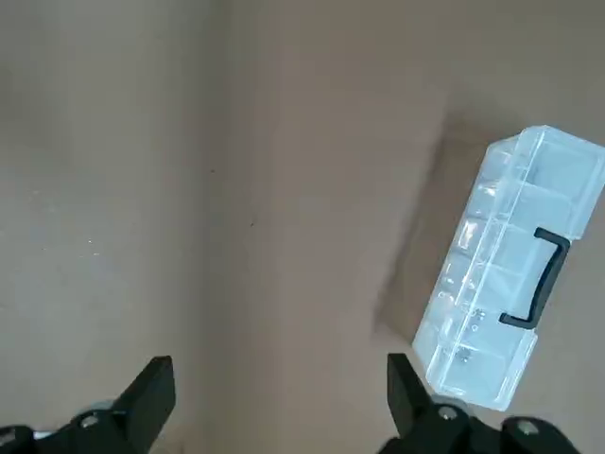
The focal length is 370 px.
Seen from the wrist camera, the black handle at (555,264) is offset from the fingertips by 32.3 cm right.
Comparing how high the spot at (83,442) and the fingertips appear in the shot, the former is lower.
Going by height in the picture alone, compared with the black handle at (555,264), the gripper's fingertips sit lower.
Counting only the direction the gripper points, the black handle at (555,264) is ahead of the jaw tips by 30.1 cm.
